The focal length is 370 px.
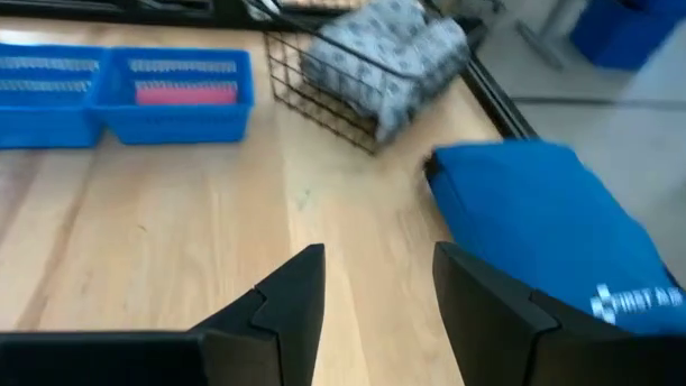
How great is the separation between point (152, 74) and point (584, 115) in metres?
2.67

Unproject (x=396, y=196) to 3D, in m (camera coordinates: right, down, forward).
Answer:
(0.059, 0.004, 0.393)

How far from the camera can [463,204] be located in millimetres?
329

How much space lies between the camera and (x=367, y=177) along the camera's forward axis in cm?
40.5

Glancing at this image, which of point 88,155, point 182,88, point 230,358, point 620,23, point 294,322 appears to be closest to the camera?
point 230,358

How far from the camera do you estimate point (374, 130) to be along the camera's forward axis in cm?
45.7

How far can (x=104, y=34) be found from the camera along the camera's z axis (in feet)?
1.68

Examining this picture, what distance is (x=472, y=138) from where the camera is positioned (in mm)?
483

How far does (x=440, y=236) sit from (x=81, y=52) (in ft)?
1.42

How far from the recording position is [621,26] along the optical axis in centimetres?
249.3

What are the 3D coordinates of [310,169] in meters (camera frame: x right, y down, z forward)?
(-0.036, -0.026, 0.400)

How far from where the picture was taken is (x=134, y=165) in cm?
36.8

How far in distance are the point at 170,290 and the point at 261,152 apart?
178 mm

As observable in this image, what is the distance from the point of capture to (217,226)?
0.33m

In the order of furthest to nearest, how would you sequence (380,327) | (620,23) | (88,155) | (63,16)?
(620,23) → (63,16) → (88,155) → (380,327)

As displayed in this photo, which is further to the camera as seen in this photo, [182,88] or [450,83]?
[450,83]

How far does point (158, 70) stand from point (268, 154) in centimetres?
16.8

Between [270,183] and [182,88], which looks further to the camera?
[182,88]

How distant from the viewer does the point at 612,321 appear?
24.3cm

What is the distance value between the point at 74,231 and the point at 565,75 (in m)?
3.16

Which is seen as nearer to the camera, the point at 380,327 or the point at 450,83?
the point at 380,327

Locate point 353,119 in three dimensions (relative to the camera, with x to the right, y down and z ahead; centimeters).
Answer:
(1.3, -9.5, 46.8)

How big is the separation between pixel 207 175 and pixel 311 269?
322 mm
